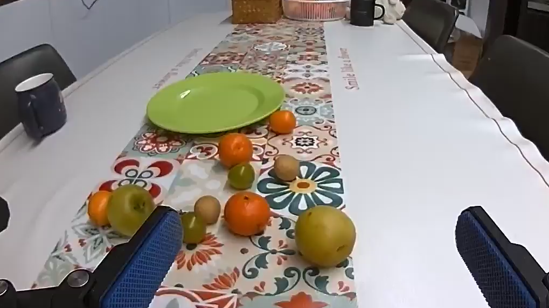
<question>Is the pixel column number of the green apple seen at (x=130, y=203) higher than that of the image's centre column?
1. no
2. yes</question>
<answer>1.</answer>
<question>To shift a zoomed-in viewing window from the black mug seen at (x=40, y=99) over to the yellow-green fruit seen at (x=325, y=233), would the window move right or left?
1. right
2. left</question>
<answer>1.</answer>
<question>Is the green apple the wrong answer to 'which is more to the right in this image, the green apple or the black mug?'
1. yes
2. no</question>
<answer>2.</answer>
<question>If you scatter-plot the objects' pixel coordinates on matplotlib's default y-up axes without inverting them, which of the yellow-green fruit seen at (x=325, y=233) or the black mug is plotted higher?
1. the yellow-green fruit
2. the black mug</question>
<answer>1.</answer>
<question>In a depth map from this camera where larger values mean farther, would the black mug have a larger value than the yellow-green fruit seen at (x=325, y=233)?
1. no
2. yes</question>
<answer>2.</answer>
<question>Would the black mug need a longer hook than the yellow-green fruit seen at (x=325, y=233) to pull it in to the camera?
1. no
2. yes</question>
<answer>2.</answer>
